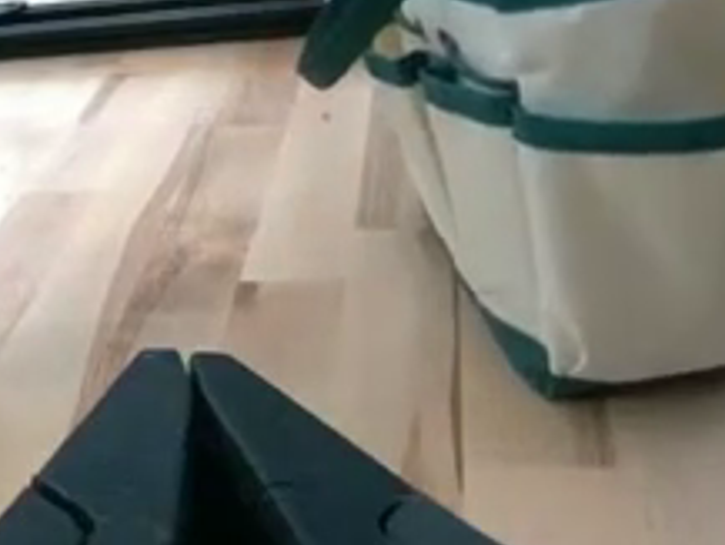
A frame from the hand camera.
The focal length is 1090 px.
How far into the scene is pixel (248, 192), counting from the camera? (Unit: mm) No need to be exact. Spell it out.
Four hundred ninety-two millimetres.
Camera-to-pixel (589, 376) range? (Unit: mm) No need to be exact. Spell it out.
Three hundred fifty-four millimetres.
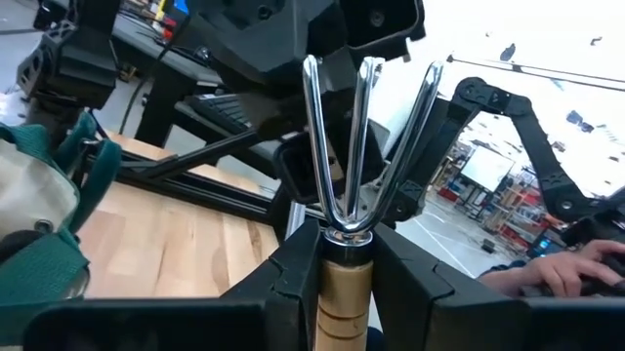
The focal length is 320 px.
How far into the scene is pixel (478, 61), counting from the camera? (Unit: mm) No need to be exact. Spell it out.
Three thousand nine hundred twenty-eight millimetres.
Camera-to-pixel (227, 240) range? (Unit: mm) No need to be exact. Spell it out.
Four hundred forty-eight millimetres.
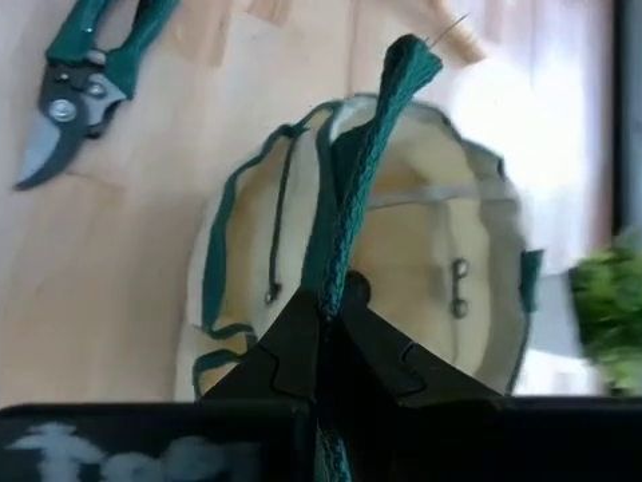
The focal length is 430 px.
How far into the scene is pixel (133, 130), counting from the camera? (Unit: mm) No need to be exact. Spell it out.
Two hundred fifty-five millimetres.
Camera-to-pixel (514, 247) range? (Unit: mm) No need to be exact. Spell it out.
One hundred sixty-eight millimetres.
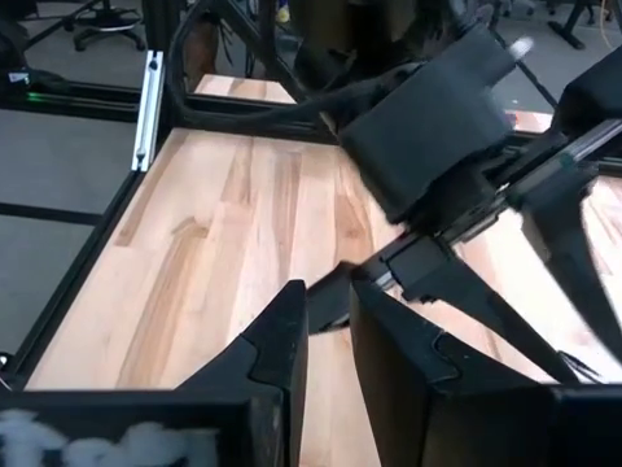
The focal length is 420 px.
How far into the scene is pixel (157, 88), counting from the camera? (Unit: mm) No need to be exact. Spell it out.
Five hundred seventeen millimetres.
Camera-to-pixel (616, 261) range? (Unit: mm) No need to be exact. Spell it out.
Four hundred eighty-three millimetres.
